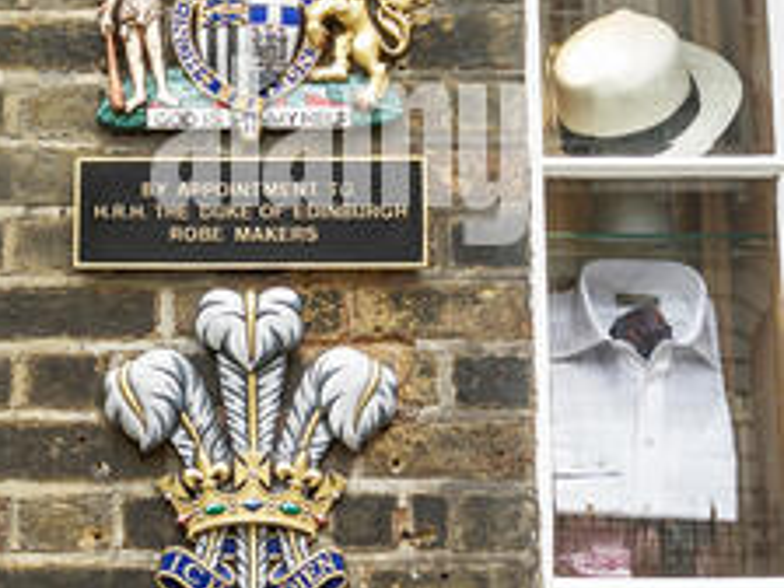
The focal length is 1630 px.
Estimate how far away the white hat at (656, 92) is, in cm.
312.7
